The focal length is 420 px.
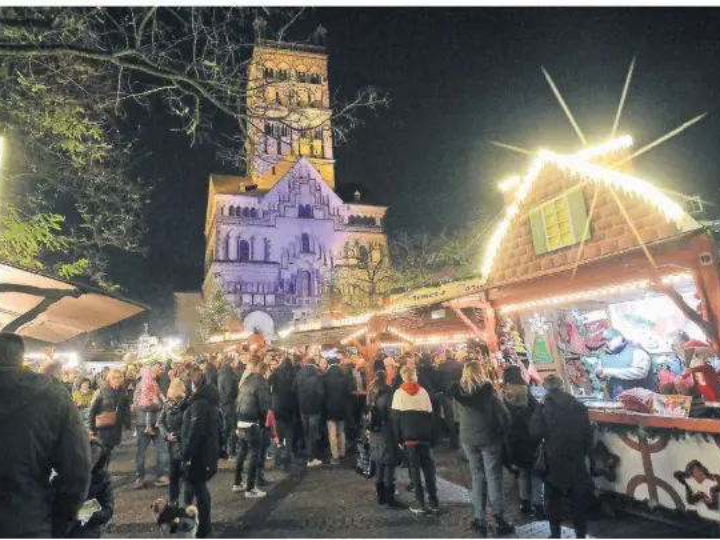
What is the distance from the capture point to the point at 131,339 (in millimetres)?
61548

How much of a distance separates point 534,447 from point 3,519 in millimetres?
5593

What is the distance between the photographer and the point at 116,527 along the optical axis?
6271 mm

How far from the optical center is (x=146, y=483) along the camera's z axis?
840 cm

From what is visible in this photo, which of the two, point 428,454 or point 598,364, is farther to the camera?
point 598,364

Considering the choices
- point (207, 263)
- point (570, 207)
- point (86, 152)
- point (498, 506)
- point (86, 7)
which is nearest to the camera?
point (498, 506)

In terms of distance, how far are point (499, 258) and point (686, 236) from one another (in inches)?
173

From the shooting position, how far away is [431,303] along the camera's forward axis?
10.9 meters

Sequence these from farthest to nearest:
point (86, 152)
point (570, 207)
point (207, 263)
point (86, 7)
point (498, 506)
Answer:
1. point (207, 263)
2. point (86, 152)
3. point (570, 207)
4. point (86, 7)
5. point (498, 506)

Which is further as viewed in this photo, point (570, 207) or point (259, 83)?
point (570, 207)

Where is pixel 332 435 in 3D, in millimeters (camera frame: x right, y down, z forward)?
(-624, 3809, 9762)

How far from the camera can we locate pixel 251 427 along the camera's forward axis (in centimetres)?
753

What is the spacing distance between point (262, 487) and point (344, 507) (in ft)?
6.63

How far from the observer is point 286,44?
635 centimetres

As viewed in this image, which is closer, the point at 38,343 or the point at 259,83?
the point at 259,83

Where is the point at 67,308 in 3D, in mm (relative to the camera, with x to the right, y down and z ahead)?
(-4303, 568, 6298)

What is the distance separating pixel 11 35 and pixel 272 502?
8.74 m

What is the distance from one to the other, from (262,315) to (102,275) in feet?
118

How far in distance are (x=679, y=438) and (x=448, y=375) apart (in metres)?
5.95

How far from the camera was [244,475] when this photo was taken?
28.8 feet

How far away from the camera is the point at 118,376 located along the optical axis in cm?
829

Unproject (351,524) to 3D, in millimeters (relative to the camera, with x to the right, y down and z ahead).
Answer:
(-118, 3580, 5953)

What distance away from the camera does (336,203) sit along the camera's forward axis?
55.6m
